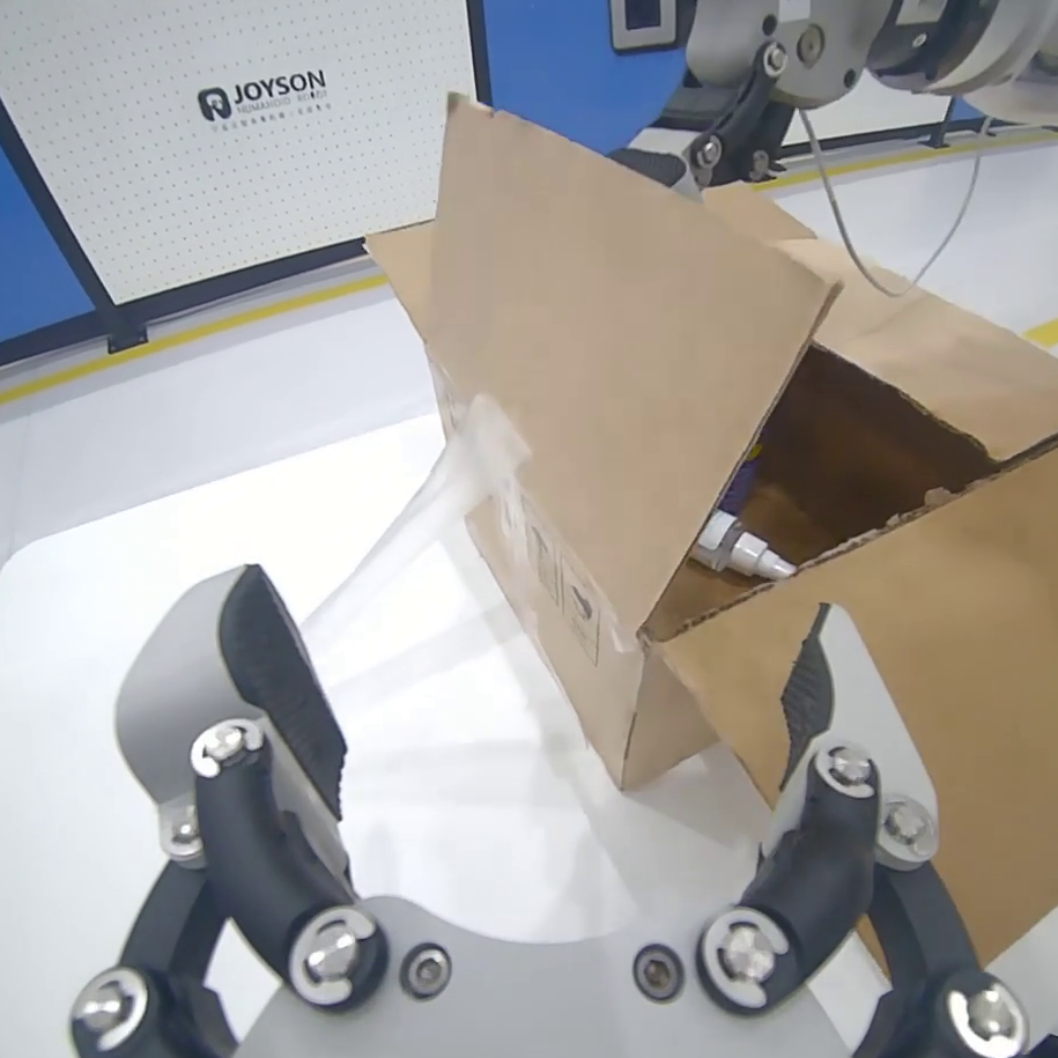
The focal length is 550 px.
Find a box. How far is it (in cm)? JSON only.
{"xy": [1052, 576], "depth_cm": 19.1}
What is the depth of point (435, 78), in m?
1.85
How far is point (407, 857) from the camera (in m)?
0.30
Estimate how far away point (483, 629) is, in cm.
39.1
